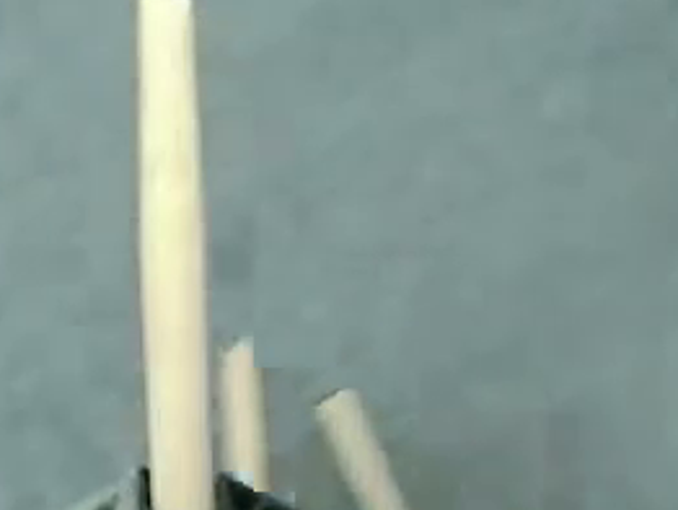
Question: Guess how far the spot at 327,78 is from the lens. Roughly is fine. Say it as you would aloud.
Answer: Three hundred thirty-one millimetres.

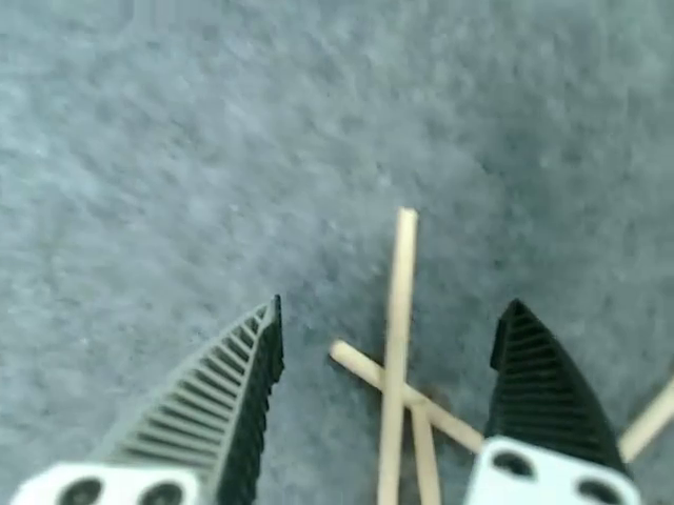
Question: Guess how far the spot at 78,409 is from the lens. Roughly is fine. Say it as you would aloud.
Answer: One hundred thirty-one millimetres.

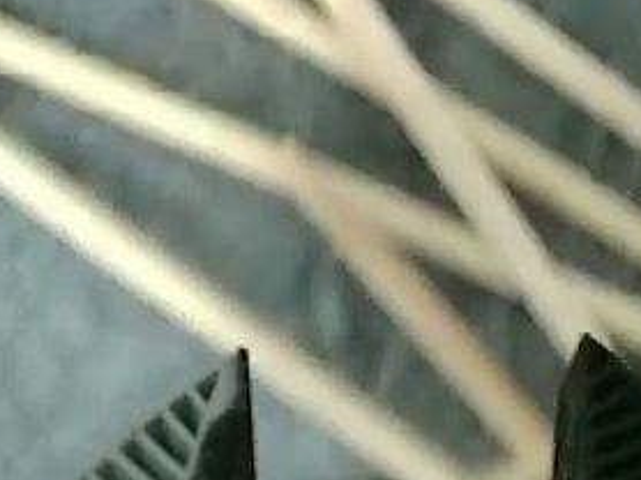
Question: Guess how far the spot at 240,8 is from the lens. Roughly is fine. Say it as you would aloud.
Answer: One hundred forty millimetres.

